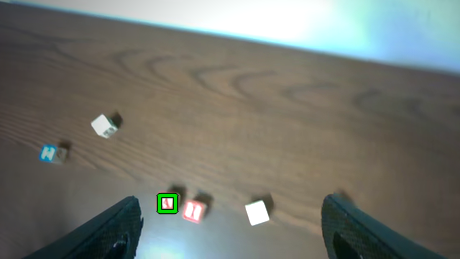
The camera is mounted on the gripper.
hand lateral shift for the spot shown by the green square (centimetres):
left 10.5
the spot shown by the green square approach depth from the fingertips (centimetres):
24.0
